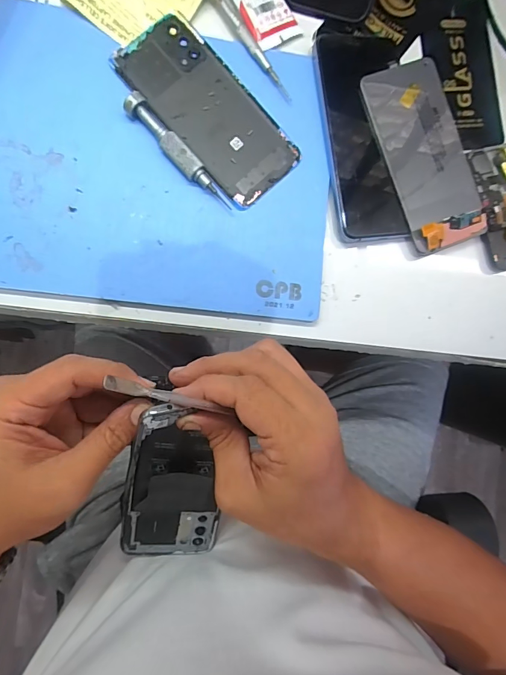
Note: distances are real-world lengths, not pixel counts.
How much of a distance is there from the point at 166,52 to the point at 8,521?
34.6 centimetres

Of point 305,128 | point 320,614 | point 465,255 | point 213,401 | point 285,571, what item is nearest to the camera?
point 213,401

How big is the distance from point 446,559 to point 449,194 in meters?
0.288

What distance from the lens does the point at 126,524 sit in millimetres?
288

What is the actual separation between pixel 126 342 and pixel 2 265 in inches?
8.61

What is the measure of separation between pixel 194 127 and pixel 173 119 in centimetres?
1.7

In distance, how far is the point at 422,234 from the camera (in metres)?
0.323

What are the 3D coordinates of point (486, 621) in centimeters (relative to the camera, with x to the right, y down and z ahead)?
(16.6, 20.2, 27.6)

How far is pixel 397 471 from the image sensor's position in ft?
1.619

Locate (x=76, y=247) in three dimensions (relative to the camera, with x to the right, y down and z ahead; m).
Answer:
(-0.133, -0.068, 0.293)

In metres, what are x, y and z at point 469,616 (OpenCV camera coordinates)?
(0.154, 0.198, 0.276)

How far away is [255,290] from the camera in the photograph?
1.016 feet

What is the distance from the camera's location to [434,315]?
0.338m

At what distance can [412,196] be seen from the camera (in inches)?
12.82

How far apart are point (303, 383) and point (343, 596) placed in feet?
0.563

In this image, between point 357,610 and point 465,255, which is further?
point 465,255

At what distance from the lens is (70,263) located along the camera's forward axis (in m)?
0.292

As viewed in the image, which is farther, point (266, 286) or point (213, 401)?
point (266, 286)

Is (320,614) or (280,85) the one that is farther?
(280,85)

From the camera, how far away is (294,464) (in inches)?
7.87

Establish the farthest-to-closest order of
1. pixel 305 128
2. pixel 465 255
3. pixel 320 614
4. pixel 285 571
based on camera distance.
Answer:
pixel 465 255 > pixel 305 128 > pixel 285 571 > pixel 320 614

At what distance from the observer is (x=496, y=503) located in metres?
1.184

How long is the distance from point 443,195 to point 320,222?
4.30 inches
